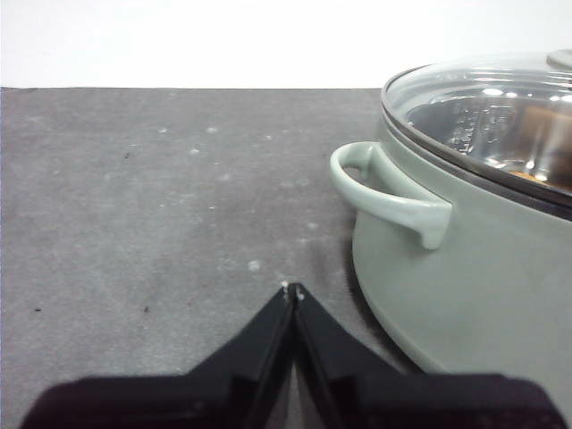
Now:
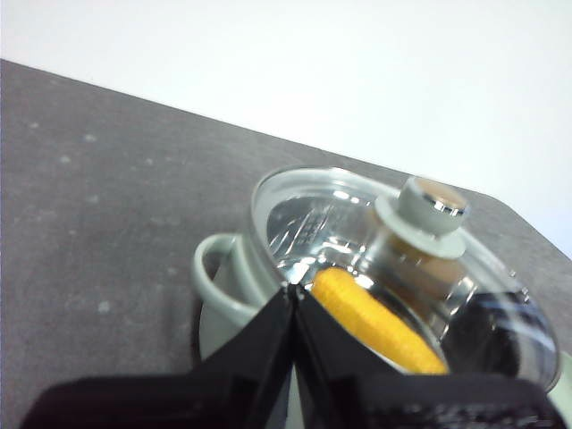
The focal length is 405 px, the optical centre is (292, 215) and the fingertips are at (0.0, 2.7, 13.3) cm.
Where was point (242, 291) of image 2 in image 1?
[397, 192]
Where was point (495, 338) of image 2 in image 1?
out of view
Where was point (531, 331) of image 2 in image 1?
out of view
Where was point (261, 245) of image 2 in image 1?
[410, 133]
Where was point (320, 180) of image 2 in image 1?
[460, 80]
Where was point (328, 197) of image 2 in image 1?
[477, 97]
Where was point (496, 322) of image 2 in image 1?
out of view
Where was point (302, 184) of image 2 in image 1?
[439, 88]
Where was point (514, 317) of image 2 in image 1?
out of view
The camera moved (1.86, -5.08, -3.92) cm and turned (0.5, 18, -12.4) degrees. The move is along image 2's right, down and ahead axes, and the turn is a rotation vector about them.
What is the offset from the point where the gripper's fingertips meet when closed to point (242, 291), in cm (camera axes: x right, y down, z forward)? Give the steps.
Same point in image 1: (397, 192)
Lens distortion: small
Corrected for the turn = (397, 192) rotated by (-0.5, -18, 12.4) degrees = (270, 205)
Shift in y = 205 - 291 = -86 px
Pixels from centre = 205 - 215 = -10 px
Depth = (focal length * move down - pixels from centre * move ahead) / shift = (405 * (-5.08) - (-10) * (-3.92)) / (-86) = (-2057.4 - 39.2) / (-86) = -2096.6 / (-86) = 24.4 cm
Right of the camera = (x - centre x) * depth / focal length = (242 - 292) * 24.4 / 405 = -3.0 cm
Down from the camera = (y - centre y) * depth / focal length = (291 - 215) * 24.4 / 405 = 4.6 cm
Offset = (right, down, depth) - fingertips = (-3.0, 4.6, 24.4) - (0.0, 2.7, 13.3) = (-3.0, 1.9, 11.1) cm
Would the fingertips close on that exact spot? no
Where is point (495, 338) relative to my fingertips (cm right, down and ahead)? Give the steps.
Same point in image 1: out of view, so can't triangulate
Depth by eye ≈ 32.8 cm
Right of the camera ≈ 16.3 cm
Down from the camera ≈ 9.9 cm
Offset = (right, down, depth) - fingertips = (16.3, 9.9, 32.8) - (0.0, 2.7, 13.3) = (16.3, 7.2, 19.5) cm
Would the fingertips close on that exact spot? no
